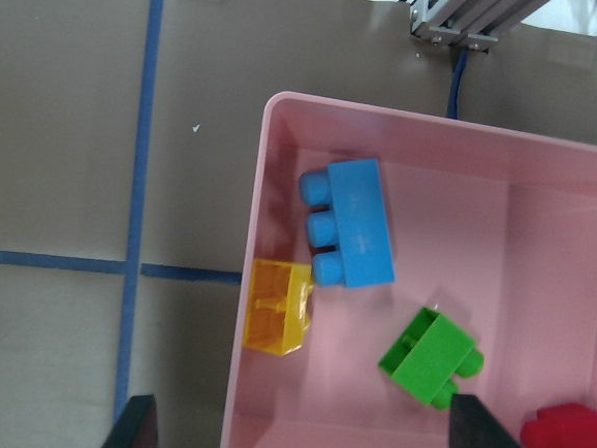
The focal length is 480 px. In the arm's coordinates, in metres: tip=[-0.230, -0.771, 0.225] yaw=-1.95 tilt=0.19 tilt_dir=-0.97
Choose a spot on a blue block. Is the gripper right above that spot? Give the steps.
Blue block: pixel (352, 227)
Where the gripper would land: (262, 323)
Gap right in the image ≈ 0.068 m
Gap up in the image ≈ 0.067 m
Image right, in the arm's axes = (cos(yaw), sin(yaw)) = (cos(-1.95), sin(-1.95)) = (-0.370, -0.929)
Image up, in the arm's axes = (-sin(yaw), cos(yaw)) = (0.929, -0.370)
Move = gap right × image right + gap up × image up = 0.068 × (-0.370, -0.929) + 0.067 × (0.929, -0.370) = (0.037, -0.088) m
Target = tip + move = (-0.230, -0.771) + (0.037, -0.088) = (-0.193, -0.859) m
Distance to move = √(0.037² + (-0.088)²) = 0.095 m
Lined up (within 0.02 m)? 0.095 ≥ 0.02, so no
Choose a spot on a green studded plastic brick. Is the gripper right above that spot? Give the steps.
Green studded plastic brick: pixel (433, 351)
Where the gripper would land: (262, 323)
Gap right in the image ≈ 0.127 m
Gap up in the image ≈ -0.027 m
Image right, in the arm's axes = (cos(yaw), sin(yaw)) = (cos(-1.95), sin(-1.95)) = (-0.370, -0.929)
Image up, in the arm's axes = (-sin(yaw), cos(yaw)) = (0.929, -0.370)
Move = gap right × image right + gap up × image up = 0.127 × (-0.370, -0.929) + (-0.027) × (0.929, -0.370) = (-0.072, -0.108) m
Target = tip + move = (-0.230, -0.771) + (-0.072, -0.108) = (-0.302, -0.879) m
Distance to move = √((-0.072)² + (-0.108)²) = 0.130 m
Lined up (within 0.02 m)? 0.130 ≥ 0.02, so no
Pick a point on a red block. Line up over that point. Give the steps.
Red block: pixel (563, 429)
Where the gripper would land: (262, 323)
Gap right in the image ≈ 0.241 m
Gap up in the image ≈ -0.098 m
Image right, in the arm's axes = (cos(yaw), sin(yaw)) = (cos(-1.95), sin(-1.95)) = (-0.370, -0.929)
Image up, in the arm's axes = (-sin(yaw), cos(yaw)) = (0.929, -0.370)
Move = gap right × image right + gap up × image up = 0.241 × (-0.370, -0.929) + (-0.098) × (0.929, -0.370) = (-0.180, -0.188) m
Target = tip + move = (-0.230, -0.771) + (-0.180, -0.188) = (-0.410, -0.959) m
Distance to move = √((-0.180)² + (-0.188)²) = 0.260 m
Already lined up (within 0.02 m)? 0.260 ≥ 0.02, so no
